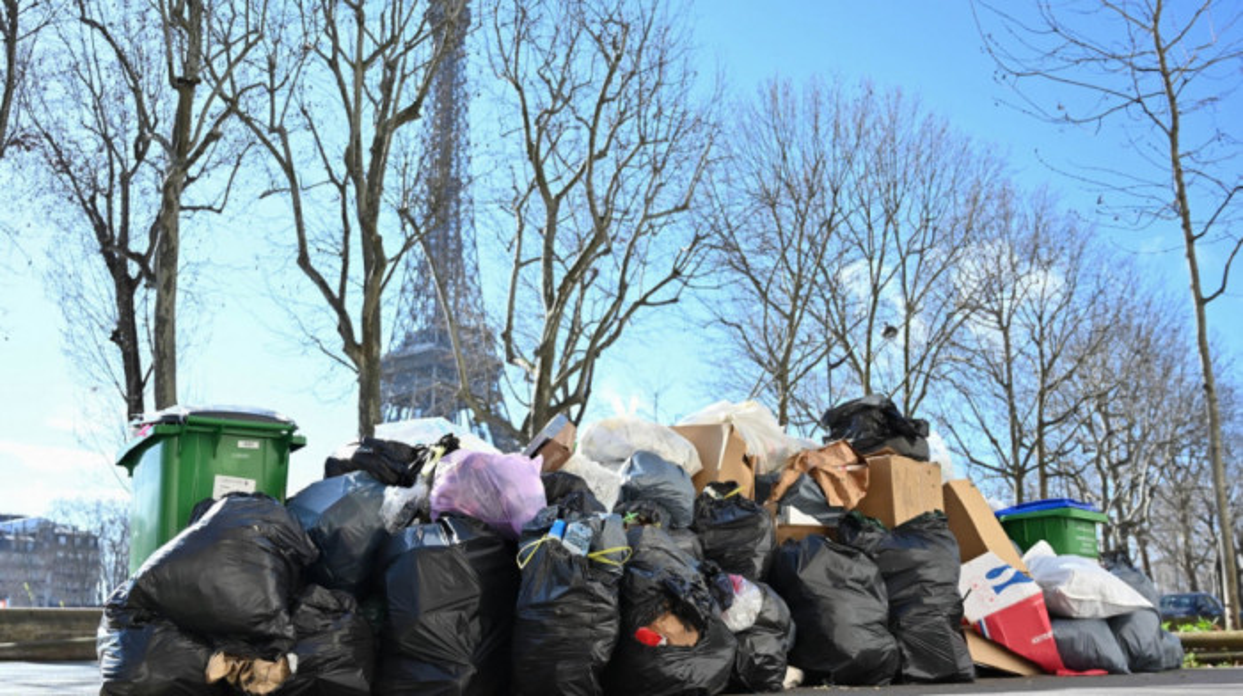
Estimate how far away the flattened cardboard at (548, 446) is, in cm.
591.0
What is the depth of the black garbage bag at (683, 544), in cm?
533.6
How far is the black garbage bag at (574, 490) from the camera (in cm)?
535.9
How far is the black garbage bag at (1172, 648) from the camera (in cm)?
708.6
